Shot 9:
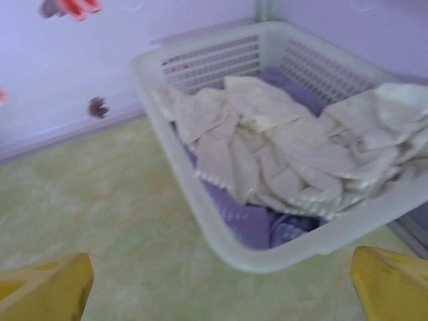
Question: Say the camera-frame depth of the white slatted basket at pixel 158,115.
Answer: 0.275 metres

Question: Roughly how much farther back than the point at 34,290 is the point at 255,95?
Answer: 0.304 metres

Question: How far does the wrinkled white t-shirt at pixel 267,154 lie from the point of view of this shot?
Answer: 0.313 metres

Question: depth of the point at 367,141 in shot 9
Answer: 0.259 metres

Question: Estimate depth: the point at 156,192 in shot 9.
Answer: 0.338 metres

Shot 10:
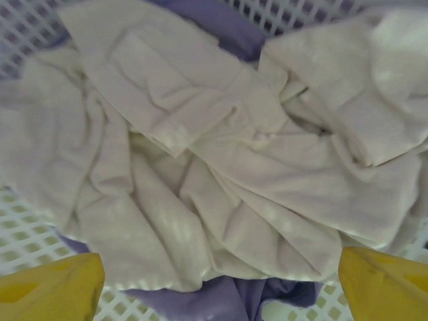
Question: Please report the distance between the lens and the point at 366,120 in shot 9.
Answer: 0.298 metres

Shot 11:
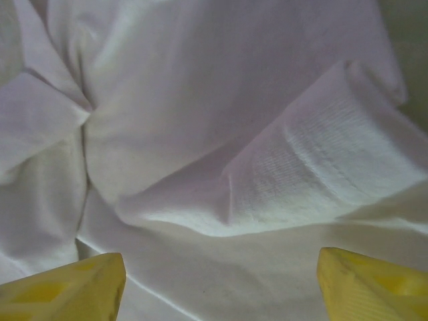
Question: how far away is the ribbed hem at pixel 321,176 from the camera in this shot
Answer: 0.068 metres

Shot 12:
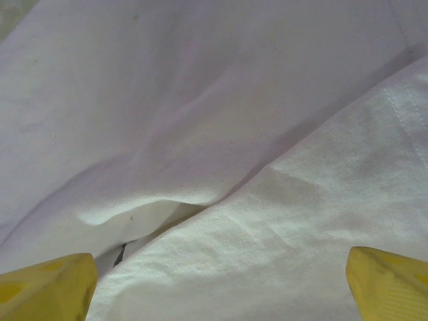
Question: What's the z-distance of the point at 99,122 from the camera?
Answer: 0.150 metres

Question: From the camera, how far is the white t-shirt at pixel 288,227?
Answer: 0.135 metres

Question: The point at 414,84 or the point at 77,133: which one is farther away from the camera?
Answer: The point at 77,133

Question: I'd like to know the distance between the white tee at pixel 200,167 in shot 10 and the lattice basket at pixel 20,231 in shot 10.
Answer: 0.119 metres

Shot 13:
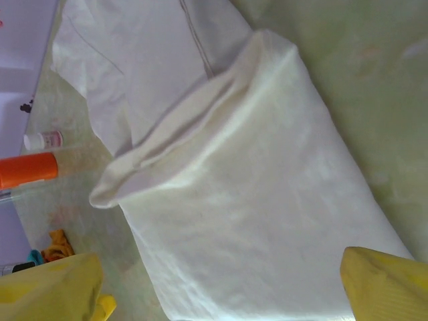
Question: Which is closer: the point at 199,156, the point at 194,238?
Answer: The point at 199,156

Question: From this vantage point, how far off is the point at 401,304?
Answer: 0.064 metres

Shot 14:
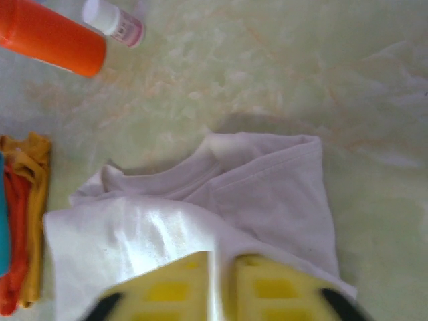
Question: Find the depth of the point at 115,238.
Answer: 0.198 metres

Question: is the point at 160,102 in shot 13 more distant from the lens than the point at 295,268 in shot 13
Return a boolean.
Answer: True

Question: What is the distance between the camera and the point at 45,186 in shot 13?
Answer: 0.555 metres

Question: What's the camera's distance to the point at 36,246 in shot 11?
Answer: 0.171 metres

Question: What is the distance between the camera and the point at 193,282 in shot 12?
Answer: 0.157 metres

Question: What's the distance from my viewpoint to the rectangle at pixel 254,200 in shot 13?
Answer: 0.213 metres

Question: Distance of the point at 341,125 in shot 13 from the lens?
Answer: 0.172 metres

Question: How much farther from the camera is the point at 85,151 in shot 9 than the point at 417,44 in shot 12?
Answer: 0.301 metres

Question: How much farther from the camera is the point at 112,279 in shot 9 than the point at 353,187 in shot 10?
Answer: 0.112 metres

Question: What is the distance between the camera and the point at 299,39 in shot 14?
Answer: 0.173 metres

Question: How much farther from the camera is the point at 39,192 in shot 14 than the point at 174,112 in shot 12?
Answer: 0.207 metres

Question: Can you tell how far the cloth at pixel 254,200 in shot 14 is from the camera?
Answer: 0.170 metres

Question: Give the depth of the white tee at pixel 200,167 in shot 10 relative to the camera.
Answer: 0.188 metres

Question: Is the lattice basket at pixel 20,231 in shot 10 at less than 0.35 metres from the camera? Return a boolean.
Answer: True

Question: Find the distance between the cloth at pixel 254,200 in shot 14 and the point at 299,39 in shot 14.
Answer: 0.111 metres

